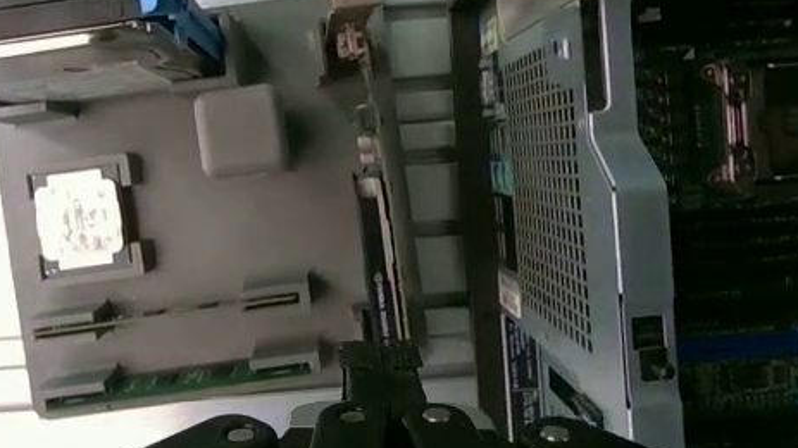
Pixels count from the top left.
Could you tell me the width of the white label near column 76, row 204? Reply in plain English.
My estimate is 45 mm.
